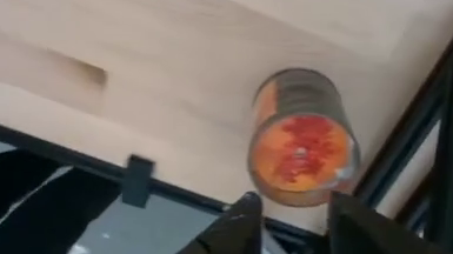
Prompt: How long is the can at column 302, row 164, as best you can tell?
Response: Best guess, 111 mm.

Prompt: What's the can at column 302, row 164's width?
Response: Maybe 74 mm.

Prompt: camera to the can at column 302, row 164 distance pls
Response: It's roughly 280 mm from the lens.

